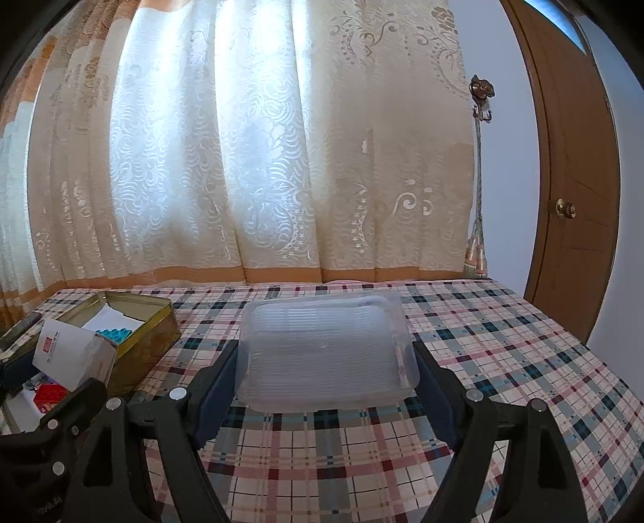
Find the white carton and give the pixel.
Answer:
(73, 354)

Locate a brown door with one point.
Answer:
(572, 181)

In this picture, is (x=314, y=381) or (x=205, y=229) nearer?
(x=314, y=381)

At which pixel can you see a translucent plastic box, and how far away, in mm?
(326, 350), 106 mm

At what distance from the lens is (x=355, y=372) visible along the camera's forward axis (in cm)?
9.8

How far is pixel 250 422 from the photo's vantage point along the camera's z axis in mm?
181

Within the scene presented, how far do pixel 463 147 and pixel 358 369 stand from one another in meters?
0.465

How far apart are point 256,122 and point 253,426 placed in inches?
16.52

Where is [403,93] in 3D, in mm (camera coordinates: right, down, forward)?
(136, -320, 326)

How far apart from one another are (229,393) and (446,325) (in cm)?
31.7

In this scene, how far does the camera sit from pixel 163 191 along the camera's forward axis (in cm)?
41.0

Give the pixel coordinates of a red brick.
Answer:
(50,392)

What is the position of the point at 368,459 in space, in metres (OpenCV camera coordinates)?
(0.032, 0.137, 0.147)

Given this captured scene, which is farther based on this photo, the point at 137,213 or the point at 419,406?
the point at 137,213

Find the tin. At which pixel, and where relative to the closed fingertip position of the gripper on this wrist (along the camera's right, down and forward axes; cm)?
(139, 342), offset (-20.6, 3.6, 8.1)

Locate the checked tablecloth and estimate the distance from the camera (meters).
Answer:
[503, 362], 0.231 meters

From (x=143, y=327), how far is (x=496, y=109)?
807 mm

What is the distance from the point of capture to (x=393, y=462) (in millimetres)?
142

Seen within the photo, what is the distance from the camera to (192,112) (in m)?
0.311

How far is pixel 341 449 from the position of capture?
0.518ft

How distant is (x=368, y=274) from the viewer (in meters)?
0.469

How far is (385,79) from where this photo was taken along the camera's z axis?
0.317 meters
